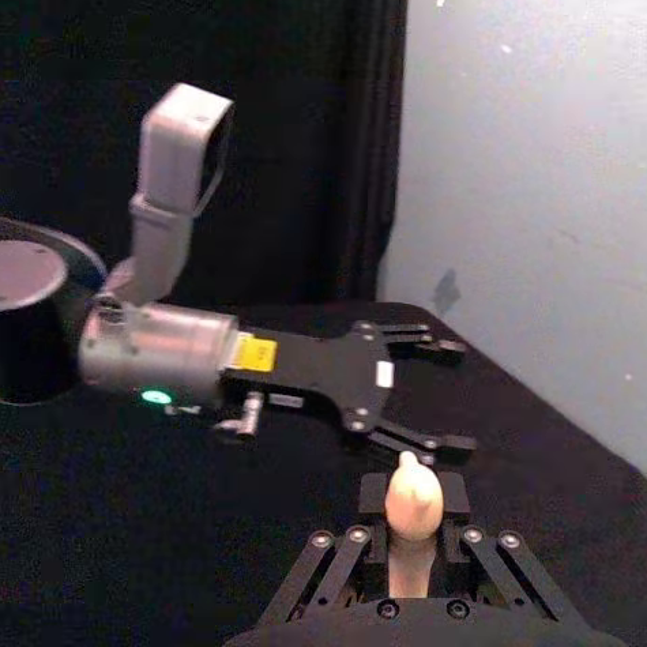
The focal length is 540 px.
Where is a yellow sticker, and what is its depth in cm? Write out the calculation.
Pixel: (255, 354)
Opposite edges: (236, 350), (274, 357)
Size in pixels = sqrt((274 - 236)**2 + (357 - 350)**2) = 39 px
True size ~ 2.2 cm
Distance = focal length * true size / size in pixels = 540 * 2.2 / 39 = 30.5 cm
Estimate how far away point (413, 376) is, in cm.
61.9
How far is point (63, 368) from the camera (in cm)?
29.8
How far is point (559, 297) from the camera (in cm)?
58.0
